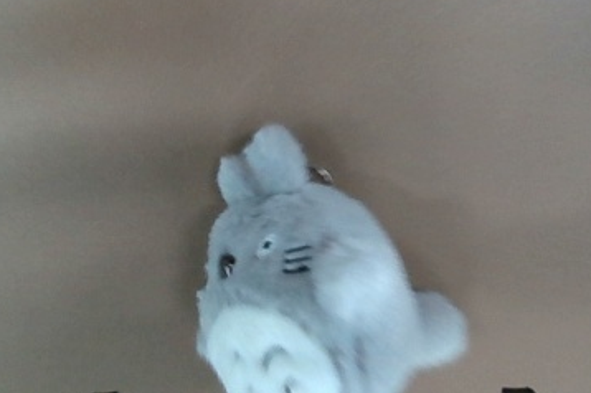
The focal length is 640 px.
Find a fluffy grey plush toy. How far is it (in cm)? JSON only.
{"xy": [316, 332], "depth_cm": 19.1}
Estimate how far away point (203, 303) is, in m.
0.216
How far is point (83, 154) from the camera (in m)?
0.268
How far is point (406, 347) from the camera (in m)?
0.212
